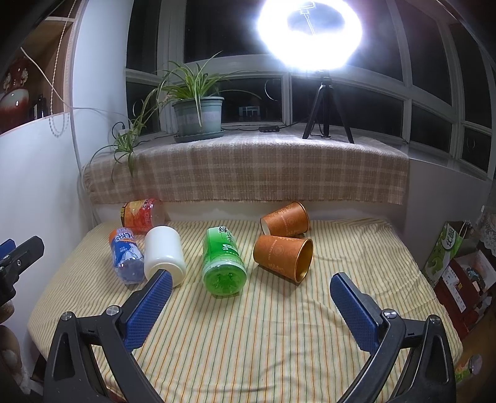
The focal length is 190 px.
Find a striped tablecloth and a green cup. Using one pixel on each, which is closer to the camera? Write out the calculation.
Striped tablecloth: at (248, 325), depth ≈ 22.9 cm
Green cup: at (222, 260), depth ≈ 25.6 cm
Depths: 22.9 < 25.6
Closer: striped tablecloth
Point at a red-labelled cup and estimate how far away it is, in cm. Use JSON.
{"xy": [143, 214], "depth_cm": 39.3}
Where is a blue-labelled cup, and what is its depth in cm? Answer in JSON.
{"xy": [126, 254], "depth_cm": 27.2}
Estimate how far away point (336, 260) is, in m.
0.33
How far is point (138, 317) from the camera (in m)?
0.07
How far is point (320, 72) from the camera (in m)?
0.36
